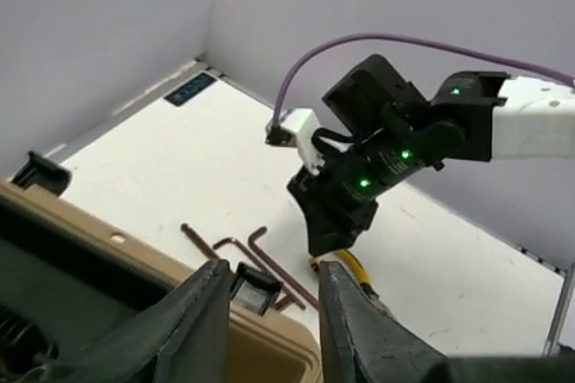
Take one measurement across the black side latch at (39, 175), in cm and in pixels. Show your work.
Physical size ≈ 5.3 cm
Opposite edges: (22, 166), (65, 190)
Size in the image = √((65 - 22)² + (190 - 166)²) = 49 px
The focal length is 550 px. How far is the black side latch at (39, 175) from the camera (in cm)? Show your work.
Distance from the camera = focal length × physical size / size in the image = 550 × 5.3 / 49 = 59.5 cm
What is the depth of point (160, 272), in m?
0.490
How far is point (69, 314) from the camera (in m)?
0.492
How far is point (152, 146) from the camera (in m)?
0.837
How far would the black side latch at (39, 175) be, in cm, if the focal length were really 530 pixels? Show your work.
Distance from the camera = focal length × physical size / size in the image = 530 × 5.3 / 49 = 57.3 cm
